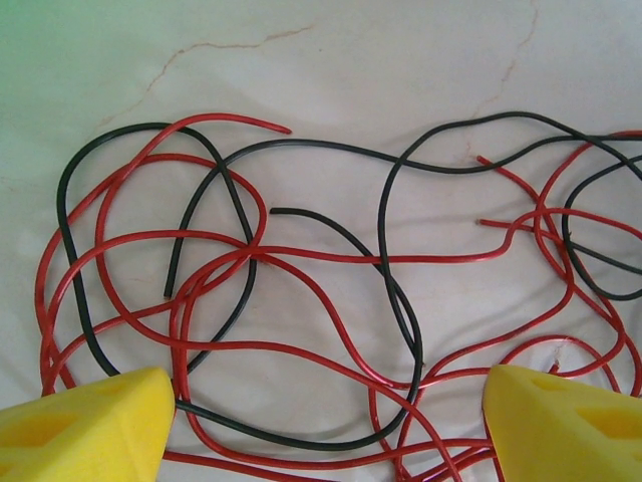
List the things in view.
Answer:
Red wires, black wires, yellow gripper fingers, pale veined surface
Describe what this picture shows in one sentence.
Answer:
Red and black wires lie in a loose tangle on a pale, veined surface, with two yellow gripper fingers at the bottom edge.
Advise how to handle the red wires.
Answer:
Lift a loose end gently and ease it free of the other loops without pulling hard.
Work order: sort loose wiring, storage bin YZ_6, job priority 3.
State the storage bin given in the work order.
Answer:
The storage bin is YZ_6.
Between the white marbled tabletop at (401, 51) and pixel (290, 355), which is at greater depth?
Answer:
Looks like the white marbled tabletop at (401, 51).
